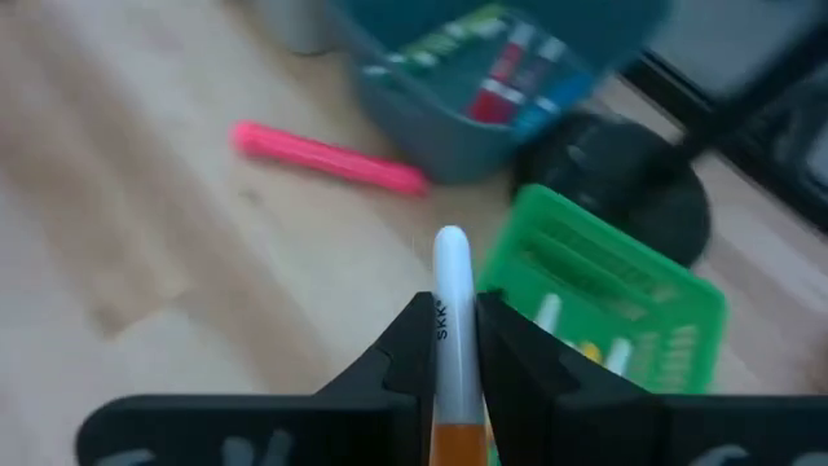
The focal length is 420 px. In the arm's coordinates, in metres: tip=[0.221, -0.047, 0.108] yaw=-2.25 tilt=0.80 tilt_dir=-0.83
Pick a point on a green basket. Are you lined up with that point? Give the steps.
Green basket: pixel (634, 298)
Where the gripper would land if it went straight down: (456, 307)
Error right in the image ≈ 0.127 m
Error up in the image ≈ 0.037 m
Image right, in the arm's axes = (cos(yaw), sin(yaw)) = (cos(-2.25), sin(-2.25)) = (-0.628, -0.778)
Image up, in the arm's axes = (-sin(yaw), cos(yaw)) = (0.778, -0.628)
Move = error right × image right + error up × image up = 0.127 × (-0.628, -0.778) + 0.037 × (0.778, -0.628) = (-0.051, -0.122) m
Target = tip + move = (0.221, -0.047) + (-0.051, -0.122) = (0.170, -0.169) m
Length of the move = √((-0.051)² + (-0.122)²) = 0.132 m
Lined up (within 0.02 m)? 0.132 ≥ 0.02, so no
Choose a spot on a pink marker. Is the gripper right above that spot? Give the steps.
Pink marker: pixel (265, 143)
Where the gripper would land if it went straight down: (456, 307)
Error right in the image ≈ -0.086 m
Error up in the image ≈ 0.127 m
Image right, in the arm's axes = (cos(yaw), sin(yaw)) = (cos(-2.25), sin(-2.25)) = (-0.628, -0.778)
Image up, in the arm's axes = (-sin(yaw), cos(yaw)) = (0.778, -0.628)
Move = error right × image right + error up × image up = -0.086 × (-0.628, -0.778) + 0.127 × (0.778, -0.628) = (0.153, -0.013) m
Target = tip + move = (0.221, -0.047) + (0.153, -0.013) = (0.374, -0.060) m
Length of the move = √(0.153² + (-0.013)²) = 0.154 m
Lined up (within 0.02 m)? 0.154 ≥ 0.02, so no
